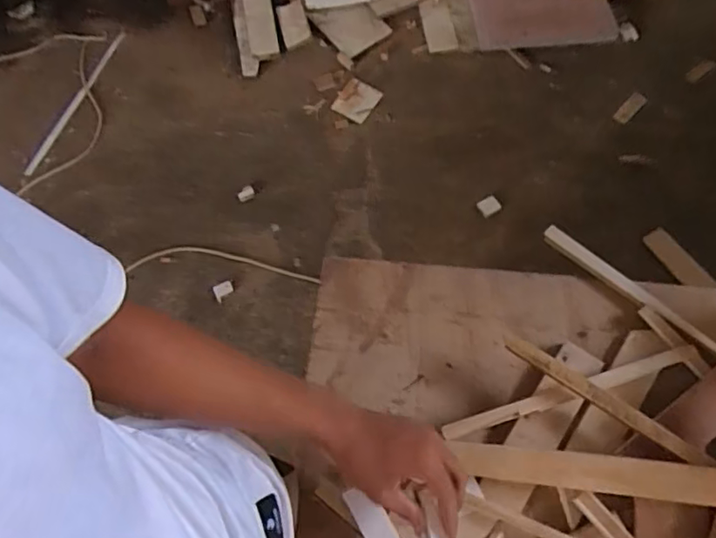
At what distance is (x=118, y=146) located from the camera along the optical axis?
1.88 m

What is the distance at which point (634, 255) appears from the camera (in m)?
1.55

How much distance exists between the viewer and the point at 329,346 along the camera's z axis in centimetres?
72.6

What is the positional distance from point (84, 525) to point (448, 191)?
4.883 feet

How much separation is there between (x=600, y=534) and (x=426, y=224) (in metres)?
1.15

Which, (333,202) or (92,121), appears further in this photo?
(92,121)

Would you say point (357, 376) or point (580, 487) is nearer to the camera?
point (580, 487)

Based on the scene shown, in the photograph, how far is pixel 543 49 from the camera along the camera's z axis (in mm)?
1784

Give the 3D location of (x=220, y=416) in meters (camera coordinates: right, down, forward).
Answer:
(-0.121, 0.130, 0.505)

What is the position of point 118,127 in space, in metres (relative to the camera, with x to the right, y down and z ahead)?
(-0.802, -0.480, 1.900)

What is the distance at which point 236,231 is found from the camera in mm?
1675

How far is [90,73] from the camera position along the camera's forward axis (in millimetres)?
1950

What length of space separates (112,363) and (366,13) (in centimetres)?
175.9

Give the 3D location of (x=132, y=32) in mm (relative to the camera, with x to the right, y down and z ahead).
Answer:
(-843, -892, 2103)

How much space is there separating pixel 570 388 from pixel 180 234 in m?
1.33

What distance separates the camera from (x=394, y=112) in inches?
71.78

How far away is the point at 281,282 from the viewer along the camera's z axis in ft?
5.23

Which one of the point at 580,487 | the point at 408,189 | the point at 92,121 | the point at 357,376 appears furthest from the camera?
the point at 92,121

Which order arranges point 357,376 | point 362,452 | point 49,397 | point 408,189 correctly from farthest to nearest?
point 408,189
point 357,376
point 362,452
point 49,397

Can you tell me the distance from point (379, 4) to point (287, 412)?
6.080ft

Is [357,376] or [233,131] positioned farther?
[233,131]

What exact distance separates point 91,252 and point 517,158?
1.52 meters

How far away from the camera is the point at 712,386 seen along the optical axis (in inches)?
24.85
